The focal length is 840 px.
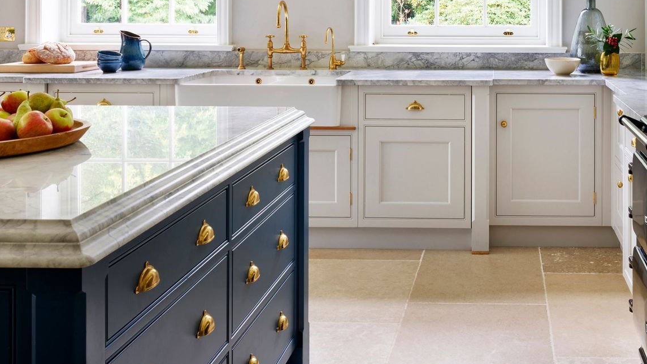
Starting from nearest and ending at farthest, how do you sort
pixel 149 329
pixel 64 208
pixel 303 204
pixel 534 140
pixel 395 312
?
pixel 64 208 < pixel 149 329 < pixel 303 204 < pixel 395 312 < pixel 534 140

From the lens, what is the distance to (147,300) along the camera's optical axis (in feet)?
4.48

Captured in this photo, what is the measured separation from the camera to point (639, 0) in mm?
4499

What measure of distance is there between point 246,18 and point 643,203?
10.1ft

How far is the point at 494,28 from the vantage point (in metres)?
4.75

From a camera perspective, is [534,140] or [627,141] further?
[534,140]

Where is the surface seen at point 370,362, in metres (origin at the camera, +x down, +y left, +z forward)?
(0.58, -0.15, 2.69)

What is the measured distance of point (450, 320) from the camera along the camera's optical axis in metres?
3.07

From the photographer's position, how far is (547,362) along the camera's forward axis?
104 inches

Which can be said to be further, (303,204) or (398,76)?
(398,76)

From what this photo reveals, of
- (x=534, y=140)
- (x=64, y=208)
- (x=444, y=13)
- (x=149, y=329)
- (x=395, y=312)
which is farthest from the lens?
(x=444, y=13)

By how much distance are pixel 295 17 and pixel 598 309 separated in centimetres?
242

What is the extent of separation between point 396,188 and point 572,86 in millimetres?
969

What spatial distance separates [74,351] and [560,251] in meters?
3.35

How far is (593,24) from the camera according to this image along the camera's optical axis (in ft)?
14.0

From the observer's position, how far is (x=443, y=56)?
467cm

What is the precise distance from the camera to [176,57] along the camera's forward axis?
4.83 metres

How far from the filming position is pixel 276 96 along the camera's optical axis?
13.3 ft

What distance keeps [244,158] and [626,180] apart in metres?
1.85

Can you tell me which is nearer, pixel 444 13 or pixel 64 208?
pixel 64 208

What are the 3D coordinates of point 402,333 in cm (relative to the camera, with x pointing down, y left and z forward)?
(53, -28, 294)

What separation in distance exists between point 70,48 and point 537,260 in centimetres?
269

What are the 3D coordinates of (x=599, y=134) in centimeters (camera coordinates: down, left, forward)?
(-23, -132, 401)
